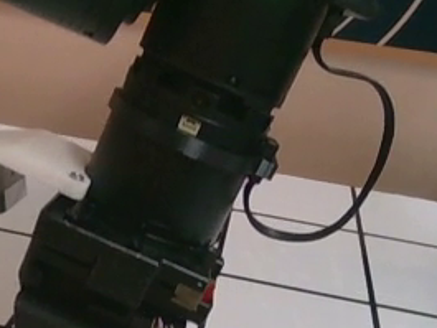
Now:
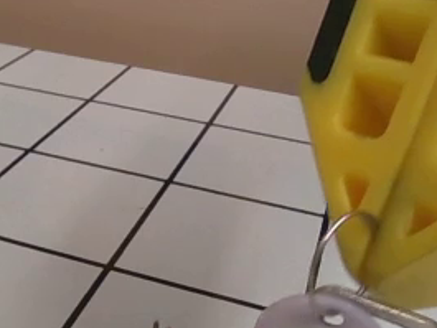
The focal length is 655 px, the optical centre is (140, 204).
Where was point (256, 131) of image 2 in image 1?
hidden
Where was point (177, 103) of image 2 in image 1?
hidden
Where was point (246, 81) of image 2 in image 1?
hidden
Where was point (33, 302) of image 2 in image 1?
out of view
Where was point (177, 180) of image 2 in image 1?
hidden
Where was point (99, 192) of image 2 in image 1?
out of view
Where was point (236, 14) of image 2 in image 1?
hidden
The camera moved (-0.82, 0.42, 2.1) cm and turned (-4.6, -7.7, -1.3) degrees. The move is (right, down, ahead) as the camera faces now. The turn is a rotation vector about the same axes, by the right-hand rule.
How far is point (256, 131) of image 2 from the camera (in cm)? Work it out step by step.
In image 1: hidden, so can't triangulate
Estimated depth ~ 49.4 cm
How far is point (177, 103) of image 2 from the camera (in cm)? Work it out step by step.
In image 1: hidden, so can't triangulate
Estimated depth ~ 53.4 cm
